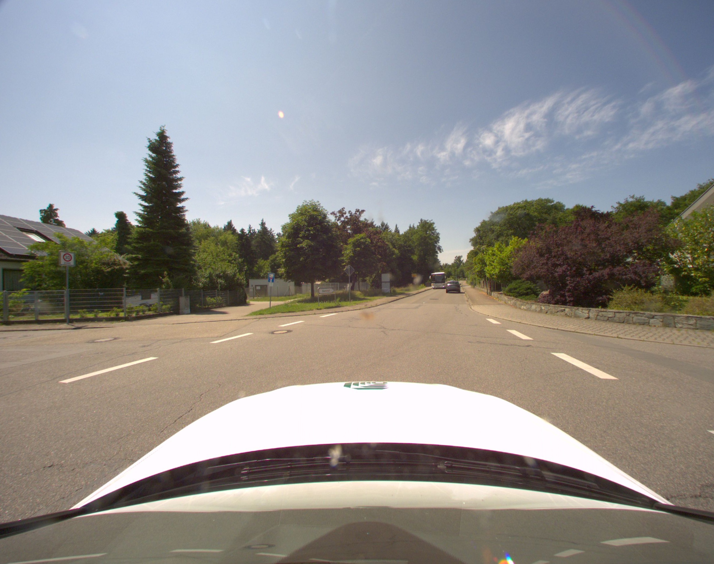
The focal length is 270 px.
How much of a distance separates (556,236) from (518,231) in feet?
241

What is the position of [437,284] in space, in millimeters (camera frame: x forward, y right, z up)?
(51693, 14680, -803)

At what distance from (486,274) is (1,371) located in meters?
25.4

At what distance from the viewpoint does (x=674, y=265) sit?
46.7 ft

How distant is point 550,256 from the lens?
13.1m

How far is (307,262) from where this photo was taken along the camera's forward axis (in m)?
23.9

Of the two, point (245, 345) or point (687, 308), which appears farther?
point (687, 308)

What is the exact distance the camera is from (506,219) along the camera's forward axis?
7655 centimetres

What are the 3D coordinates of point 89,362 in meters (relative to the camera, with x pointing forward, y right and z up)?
(5.77, -5.90, -1.74)

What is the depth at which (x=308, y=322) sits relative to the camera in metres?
11.1

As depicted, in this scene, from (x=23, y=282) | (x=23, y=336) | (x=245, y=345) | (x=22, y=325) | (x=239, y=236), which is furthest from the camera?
(x=239, y=236)

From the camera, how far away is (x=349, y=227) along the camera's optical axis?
33549mm

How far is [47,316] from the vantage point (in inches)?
595

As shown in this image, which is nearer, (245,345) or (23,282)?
(245,345)

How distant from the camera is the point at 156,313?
15.2 m

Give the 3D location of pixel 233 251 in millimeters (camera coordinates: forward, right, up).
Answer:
(76356, -36842, 8164)

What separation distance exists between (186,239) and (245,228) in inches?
2464

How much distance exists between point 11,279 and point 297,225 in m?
19.1

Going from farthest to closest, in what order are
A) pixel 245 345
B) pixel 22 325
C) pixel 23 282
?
pixel 23 282
pixel 22 325
pixel 245 345

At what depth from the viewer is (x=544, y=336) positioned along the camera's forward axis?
732 cm

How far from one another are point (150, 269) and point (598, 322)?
984 inches

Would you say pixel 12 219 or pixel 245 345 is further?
pixel 12 219

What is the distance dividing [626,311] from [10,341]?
20.5 metres
